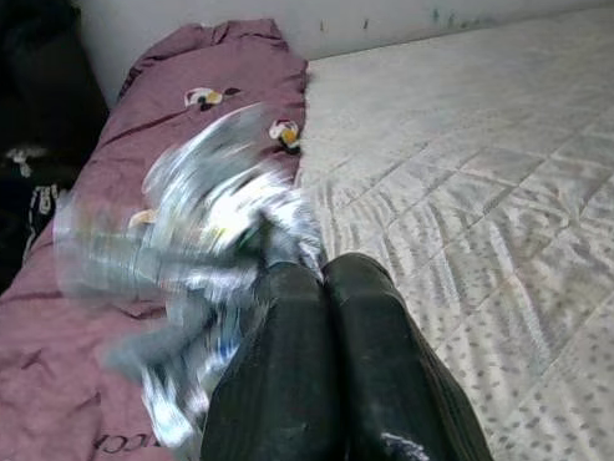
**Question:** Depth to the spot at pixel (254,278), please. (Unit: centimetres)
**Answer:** 11.4 centimetres

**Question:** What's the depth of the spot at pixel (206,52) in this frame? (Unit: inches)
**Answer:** 49.2 inches

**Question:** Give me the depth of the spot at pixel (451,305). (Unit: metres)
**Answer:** 0.565 metres

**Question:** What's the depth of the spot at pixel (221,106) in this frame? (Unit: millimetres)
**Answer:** 1094 millimetres

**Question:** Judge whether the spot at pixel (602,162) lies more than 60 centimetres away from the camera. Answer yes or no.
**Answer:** yes

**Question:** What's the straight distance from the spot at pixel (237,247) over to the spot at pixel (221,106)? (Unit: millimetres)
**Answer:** 1026 millimetres

